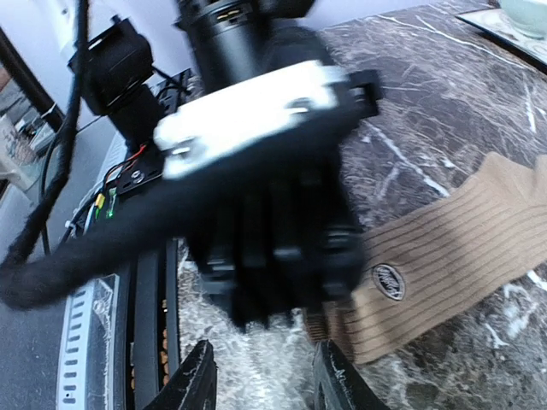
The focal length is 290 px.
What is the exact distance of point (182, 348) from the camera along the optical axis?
16.7 cm

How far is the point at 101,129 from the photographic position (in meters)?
0.46

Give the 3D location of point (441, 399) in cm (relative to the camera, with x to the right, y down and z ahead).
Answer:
(8.7, 9.5, 10.4)

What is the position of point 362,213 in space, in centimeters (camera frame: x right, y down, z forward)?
(6.5, 0.5, 18.9)

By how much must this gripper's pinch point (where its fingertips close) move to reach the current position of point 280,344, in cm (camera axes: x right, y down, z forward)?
(0.8, 2.6, 5.9)

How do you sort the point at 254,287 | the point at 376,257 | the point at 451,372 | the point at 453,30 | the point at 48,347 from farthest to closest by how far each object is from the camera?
the point at 453,30
the point at 48,347
the point at 376,257
the point at 451,372
the point at 254,287

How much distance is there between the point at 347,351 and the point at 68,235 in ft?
1.00

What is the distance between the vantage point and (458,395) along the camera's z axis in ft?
0.33

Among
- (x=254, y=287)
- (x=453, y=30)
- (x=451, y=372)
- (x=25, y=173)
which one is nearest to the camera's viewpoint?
(x=254, y=287)

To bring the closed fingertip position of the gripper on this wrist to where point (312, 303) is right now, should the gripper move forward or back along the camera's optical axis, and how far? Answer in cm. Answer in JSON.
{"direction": "back", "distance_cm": 4.1}

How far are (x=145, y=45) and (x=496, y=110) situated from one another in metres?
0.35

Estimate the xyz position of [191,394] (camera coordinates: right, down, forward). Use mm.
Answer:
(-19, 49, 64)

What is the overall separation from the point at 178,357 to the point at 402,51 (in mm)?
398

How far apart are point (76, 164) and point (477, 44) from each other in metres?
0.62

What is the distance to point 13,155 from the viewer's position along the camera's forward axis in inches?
15.48

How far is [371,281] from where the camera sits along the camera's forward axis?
158 mm

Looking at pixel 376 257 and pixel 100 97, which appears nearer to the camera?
pixel 376 257

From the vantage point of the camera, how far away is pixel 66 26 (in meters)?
0.20

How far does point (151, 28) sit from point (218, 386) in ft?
1.79

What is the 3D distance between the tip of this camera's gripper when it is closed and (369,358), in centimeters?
7.1

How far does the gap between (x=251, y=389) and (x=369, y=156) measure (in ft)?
0.60

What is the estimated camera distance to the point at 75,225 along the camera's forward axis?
292 millimetres

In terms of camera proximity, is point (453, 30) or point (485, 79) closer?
point (485, 79)

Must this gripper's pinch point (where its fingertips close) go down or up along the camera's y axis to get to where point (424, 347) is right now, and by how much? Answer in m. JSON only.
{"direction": "down", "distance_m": 0.021}

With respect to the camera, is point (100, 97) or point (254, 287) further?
point (100, 97)

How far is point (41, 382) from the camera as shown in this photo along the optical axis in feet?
0.56

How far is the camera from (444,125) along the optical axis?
0.21 meters
